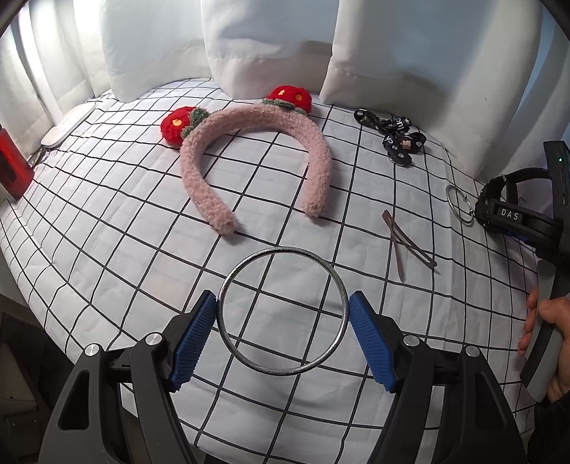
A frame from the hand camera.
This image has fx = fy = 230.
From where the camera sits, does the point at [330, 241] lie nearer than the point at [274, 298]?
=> No
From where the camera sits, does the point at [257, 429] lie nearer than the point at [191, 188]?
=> Yes
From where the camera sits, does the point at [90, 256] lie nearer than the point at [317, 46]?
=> Yes
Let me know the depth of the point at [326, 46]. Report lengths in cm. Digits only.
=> 25.2
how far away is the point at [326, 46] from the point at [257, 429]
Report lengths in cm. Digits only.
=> 43.3
